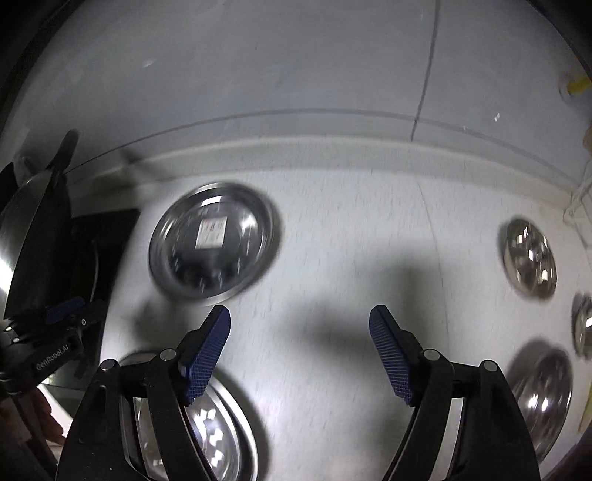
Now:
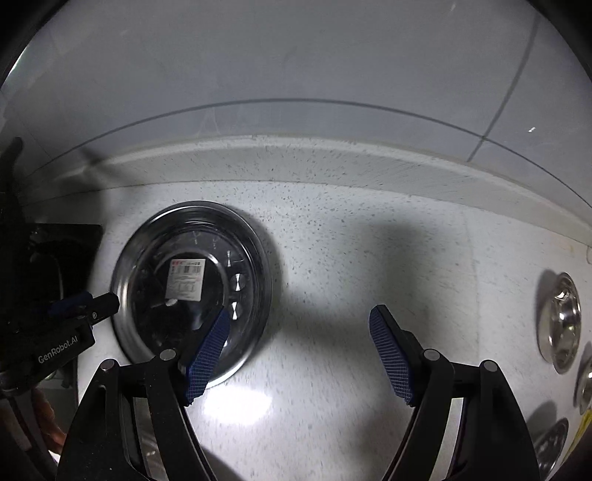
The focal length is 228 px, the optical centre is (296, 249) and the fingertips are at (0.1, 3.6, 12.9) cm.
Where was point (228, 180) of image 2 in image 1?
[241, 169]
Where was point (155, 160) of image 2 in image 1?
[185, 157]
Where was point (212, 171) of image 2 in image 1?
[229, 163]
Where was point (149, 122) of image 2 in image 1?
[178, 131]
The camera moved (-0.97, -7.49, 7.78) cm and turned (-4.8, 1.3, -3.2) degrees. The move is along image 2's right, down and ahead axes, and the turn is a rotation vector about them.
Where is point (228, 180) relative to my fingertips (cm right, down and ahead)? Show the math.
Match in image 1: (241, 169)
Lens distortion: too large to triangulate
Depth: about 22.6 cm
Right of the camera: about -7.2 cm
Down from the camera: about -7.2 cm
From the fingertips = (right, down, depth) - fingertips = (-7.2, -7.2, 22.6) - (0.1, 3.6, 12.9) = (-7.3, -10.8, 9.7) cm
If I closed now, would that point be between the fingertips? no
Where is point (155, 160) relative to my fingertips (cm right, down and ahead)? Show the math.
Match in image 1: (185, 157)
Lens distortion: too large to triangulate
Depth: about 19.6 cm
Right of the camera: about -15.2 cm
Down from the camera: about -9.5 cm
From the fingertips = (right, down, depth) - fingertips = (-15.2, -9.5, 19.6) - (0.1, 3.6, 12.9) = (-15.3, -13.1, 6.7) cm
If I closed now, would that point be between the fingertips? no
